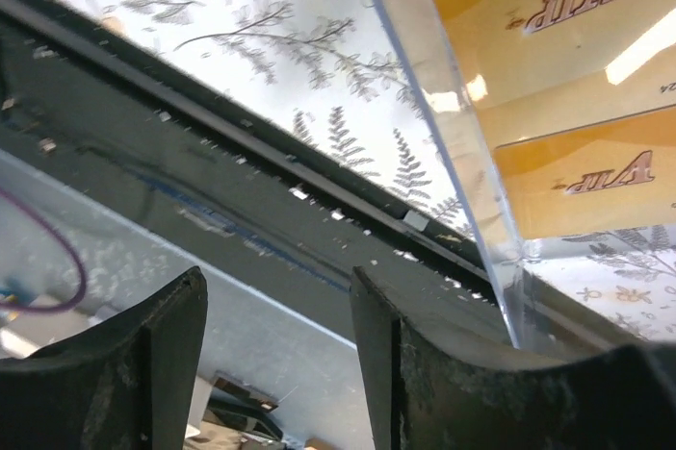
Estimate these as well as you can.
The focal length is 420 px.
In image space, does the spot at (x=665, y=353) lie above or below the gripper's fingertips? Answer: The spot at (x=665, y=353) appears below the gripper's fingertips in the photo.
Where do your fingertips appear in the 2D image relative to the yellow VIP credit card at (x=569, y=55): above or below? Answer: In the 2D image, the fingertips are below the yellow VIP credit card at (x=569, y=55).
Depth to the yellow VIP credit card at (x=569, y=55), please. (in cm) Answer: The yellow VIP credit card at (x=569, y=55) sits about 13.8 centimeters away.
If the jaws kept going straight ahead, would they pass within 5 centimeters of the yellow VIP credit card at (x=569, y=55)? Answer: nope
